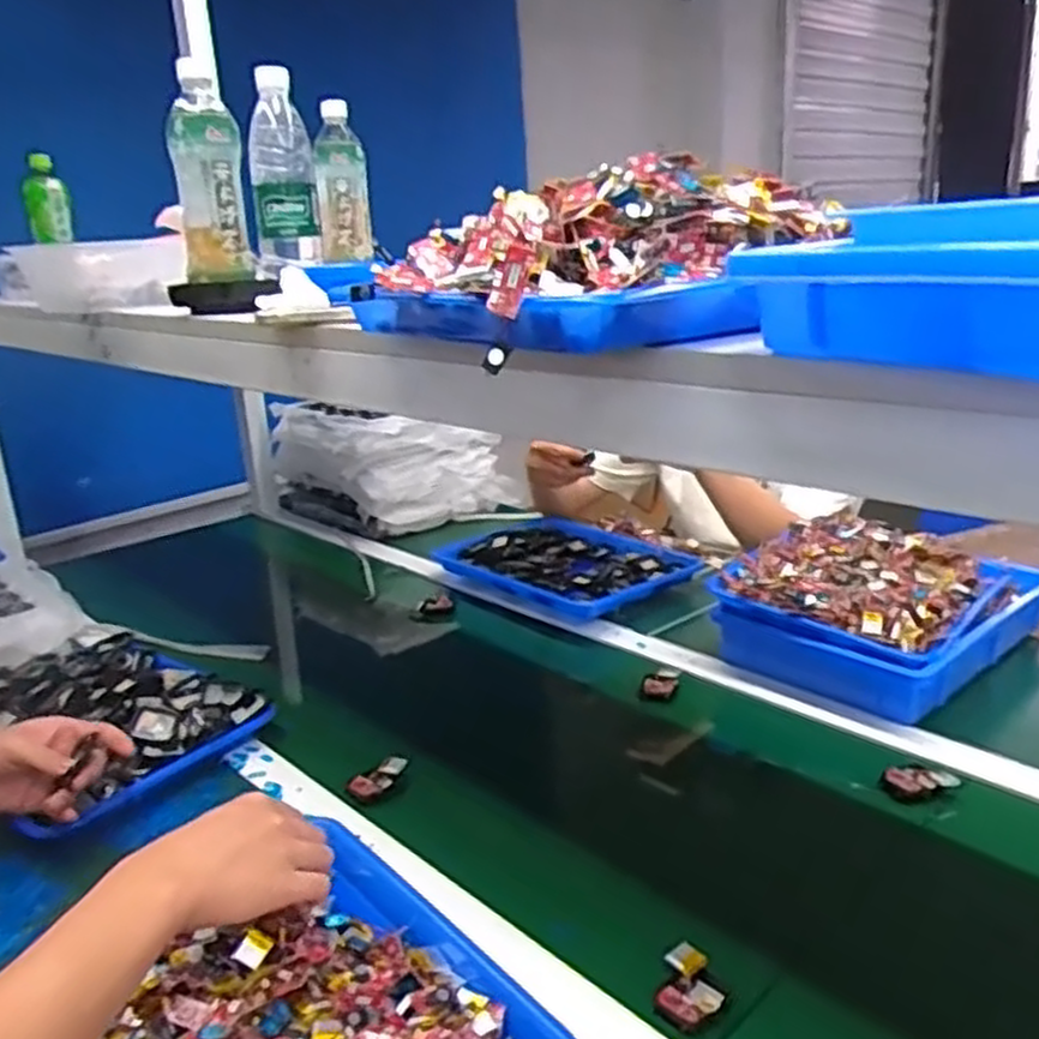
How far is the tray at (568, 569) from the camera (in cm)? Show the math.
Edges: (434, 554), (703, 566)
Actual size ≈ 38.8 cm
Size in the image = √((703 − 434)² + (566 − 554)²) = 269 px
Focal length ≈ 910 px
Depth = focal length × actual size / size in the image = 910 × 38.8 / 269 = 131.3 cm
